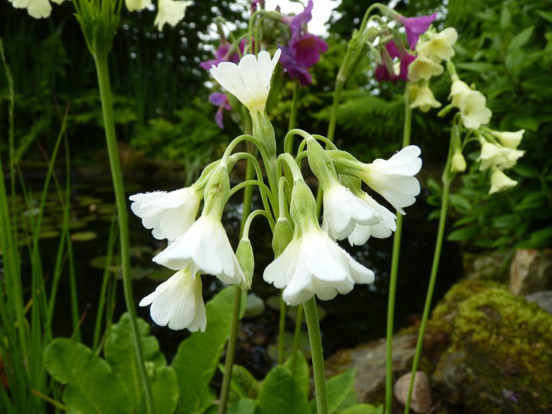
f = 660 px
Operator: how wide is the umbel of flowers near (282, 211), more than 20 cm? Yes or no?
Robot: No
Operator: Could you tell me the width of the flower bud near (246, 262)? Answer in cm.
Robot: The span of the flower bud near (246, 262) from edge to edge is 0.4 cm.
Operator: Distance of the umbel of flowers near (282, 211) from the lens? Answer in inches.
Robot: The umbel of flowers near (282, 211) lies at roughly 7.0 in from the camera.
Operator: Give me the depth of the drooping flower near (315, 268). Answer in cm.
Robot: Seen from the camera, the drooping flower near (315, 268) lies at a depth of 16.4 cm.
